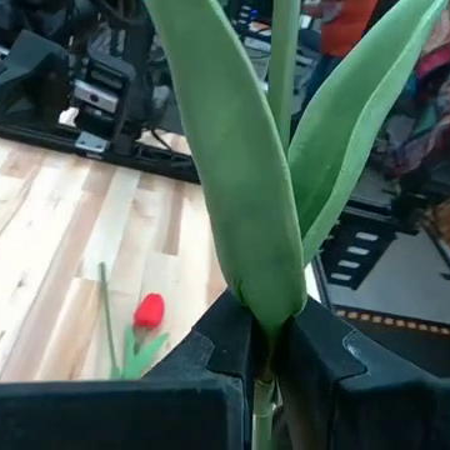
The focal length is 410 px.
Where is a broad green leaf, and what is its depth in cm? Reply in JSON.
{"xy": [228, 123], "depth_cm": 8.0}
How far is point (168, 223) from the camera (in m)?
0.675
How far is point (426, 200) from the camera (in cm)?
82.2
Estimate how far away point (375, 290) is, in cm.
213.3
